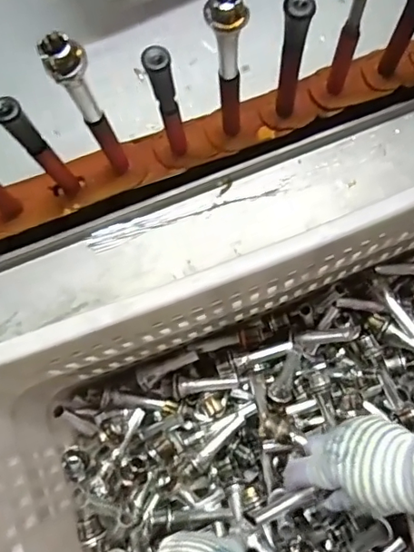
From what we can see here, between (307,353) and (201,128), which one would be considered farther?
(307,353)

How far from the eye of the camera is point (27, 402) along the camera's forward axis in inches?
20.71

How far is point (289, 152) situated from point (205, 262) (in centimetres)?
13.4

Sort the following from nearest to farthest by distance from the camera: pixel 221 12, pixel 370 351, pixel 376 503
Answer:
pixel 221 12 < pixel 376 503 < pixel 370 351

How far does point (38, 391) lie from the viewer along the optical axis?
1.793 feet

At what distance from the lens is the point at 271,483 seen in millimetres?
569

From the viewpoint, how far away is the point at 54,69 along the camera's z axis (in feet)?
1.108

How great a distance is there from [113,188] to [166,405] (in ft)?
0.782

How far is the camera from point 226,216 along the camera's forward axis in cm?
50.3

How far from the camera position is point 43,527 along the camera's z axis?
468 millimetres

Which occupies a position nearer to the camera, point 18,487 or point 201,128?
point 18,487

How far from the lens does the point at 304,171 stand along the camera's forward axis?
0.507 m

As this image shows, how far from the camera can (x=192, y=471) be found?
1.770 ft

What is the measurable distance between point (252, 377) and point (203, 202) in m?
0.201

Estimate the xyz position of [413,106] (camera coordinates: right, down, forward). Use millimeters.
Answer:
(206, -169, 514)

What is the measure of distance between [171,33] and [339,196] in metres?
0.237

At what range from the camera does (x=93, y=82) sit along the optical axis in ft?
1.907

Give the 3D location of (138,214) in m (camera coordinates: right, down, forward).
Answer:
(-0.063, -0.058, 0.508)

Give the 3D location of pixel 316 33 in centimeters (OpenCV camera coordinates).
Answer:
(11.4, -25.3, 54.6)

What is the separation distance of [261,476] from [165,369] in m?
0.156

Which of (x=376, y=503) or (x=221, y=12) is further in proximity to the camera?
(x=376, y=503)

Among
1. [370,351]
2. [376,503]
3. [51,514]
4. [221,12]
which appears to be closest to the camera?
[221,12]

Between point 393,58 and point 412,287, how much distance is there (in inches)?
9.57
